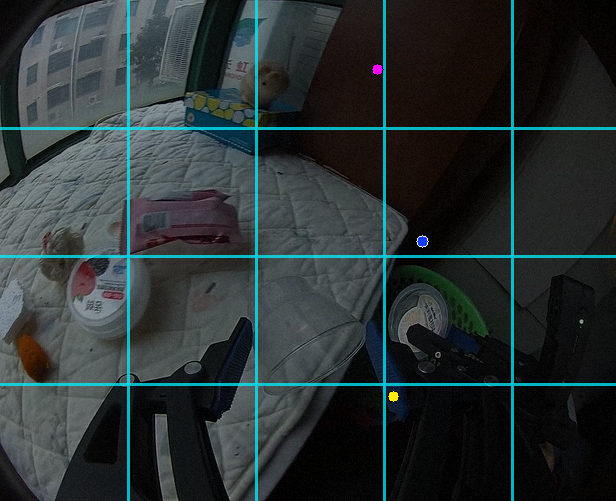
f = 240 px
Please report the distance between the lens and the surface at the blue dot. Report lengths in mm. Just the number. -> 794
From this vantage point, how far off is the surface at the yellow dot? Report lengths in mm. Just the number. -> 74
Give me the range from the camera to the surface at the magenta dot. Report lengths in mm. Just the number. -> 293
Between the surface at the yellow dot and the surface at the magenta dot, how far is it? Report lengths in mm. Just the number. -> 448
